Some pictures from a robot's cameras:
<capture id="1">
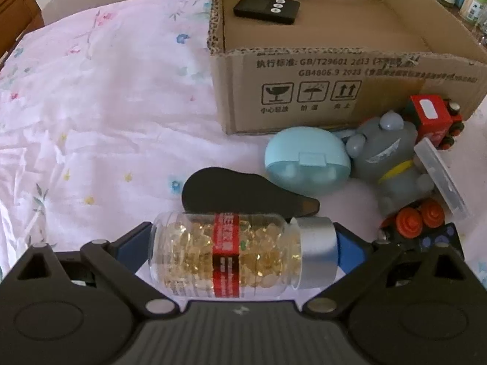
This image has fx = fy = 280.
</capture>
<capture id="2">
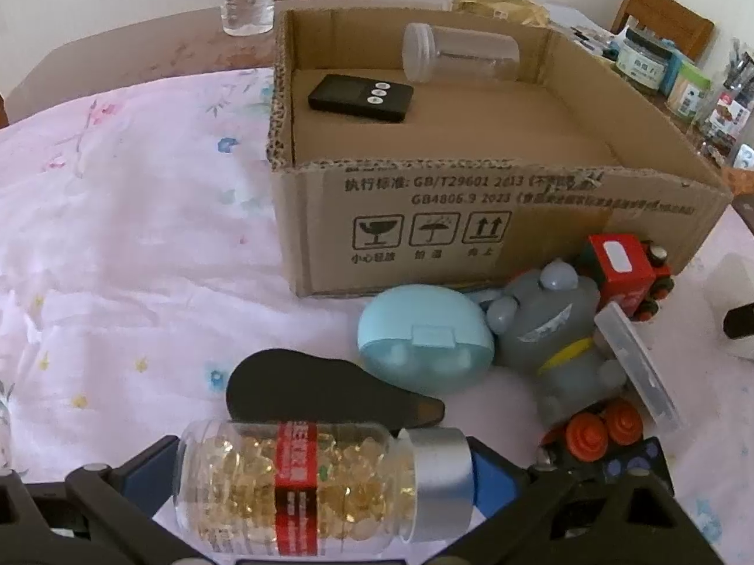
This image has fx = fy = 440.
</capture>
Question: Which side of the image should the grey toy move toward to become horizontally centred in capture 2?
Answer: left

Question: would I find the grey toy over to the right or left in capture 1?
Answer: right

